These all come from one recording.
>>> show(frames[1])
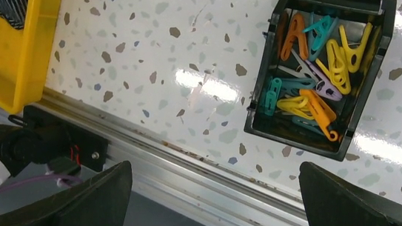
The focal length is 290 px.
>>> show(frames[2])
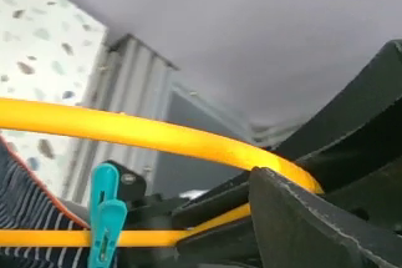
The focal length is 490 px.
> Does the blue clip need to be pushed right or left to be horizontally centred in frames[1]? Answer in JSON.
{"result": "left"}
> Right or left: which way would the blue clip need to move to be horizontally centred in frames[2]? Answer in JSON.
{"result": "right"}
